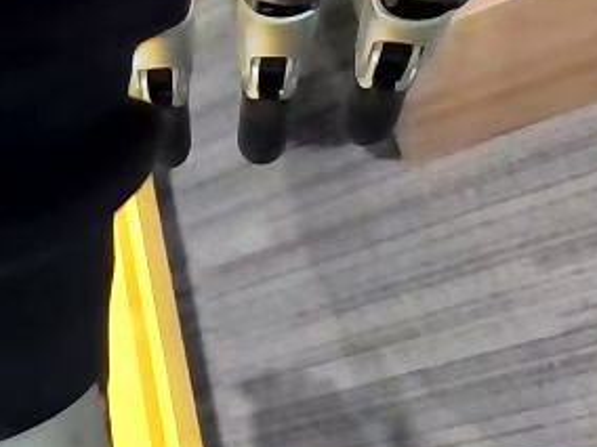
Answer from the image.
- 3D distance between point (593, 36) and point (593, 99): 0.09 meters
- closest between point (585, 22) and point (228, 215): point (585, 22)
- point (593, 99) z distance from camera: 0.65 meters
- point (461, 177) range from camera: 0.66 meters
